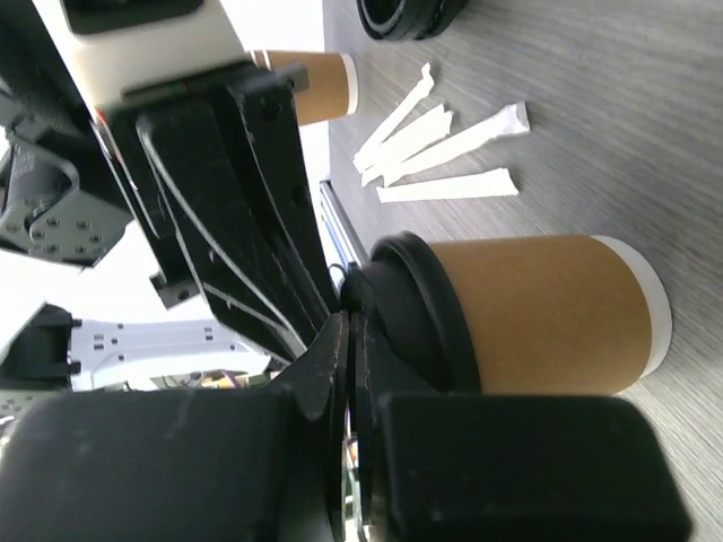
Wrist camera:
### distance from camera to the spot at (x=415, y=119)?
33.9 centimeters

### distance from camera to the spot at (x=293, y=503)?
4.4 centimeters

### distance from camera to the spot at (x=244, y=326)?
19.3 centimeters

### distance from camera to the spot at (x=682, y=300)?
15.0 centimeters

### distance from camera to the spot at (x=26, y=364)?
39.3 centimeters

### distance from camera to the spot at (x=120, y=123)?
13.8 centimeters

